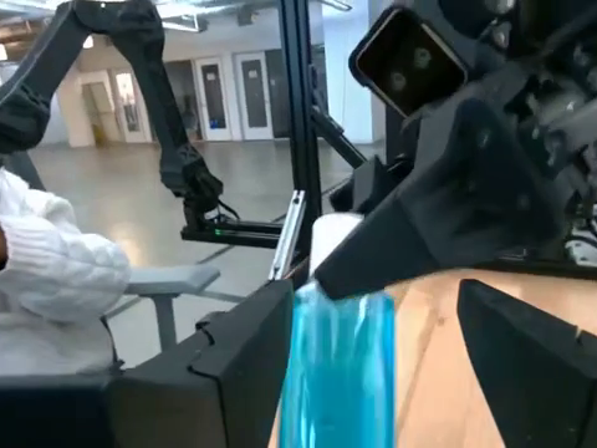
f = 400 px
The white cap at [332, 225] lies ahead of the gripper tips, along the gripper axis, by 5.3 centimeters.
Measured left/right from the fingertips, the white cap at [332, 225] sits 1.2 centimeters to the left.
